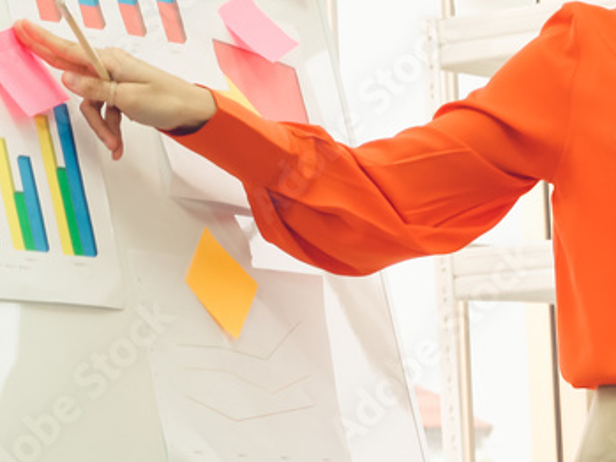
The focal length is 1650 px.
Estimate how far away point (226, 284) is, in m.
1.706
